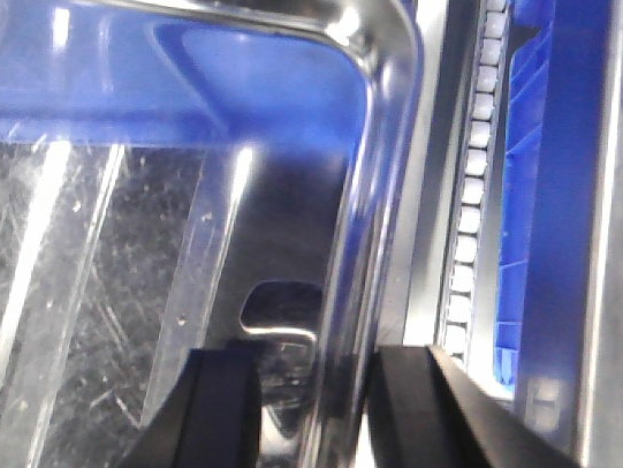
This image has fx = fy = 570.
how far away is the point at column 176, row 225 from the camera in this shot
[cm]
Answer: The depth is 20.7 cm.
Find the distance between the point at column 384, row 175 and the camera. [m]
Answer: It's about 0.145 m away.
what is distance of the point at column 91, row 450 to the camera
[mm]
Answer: Maybe 200 mm.
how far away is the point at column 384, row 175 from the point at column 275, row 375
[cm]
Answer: Estimated: 8.8 cm.
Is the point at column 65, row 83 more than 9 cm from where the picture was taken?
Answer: Yes
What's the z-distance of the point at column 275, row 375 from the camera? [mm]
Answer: It's roughly 197 mm from the lens.
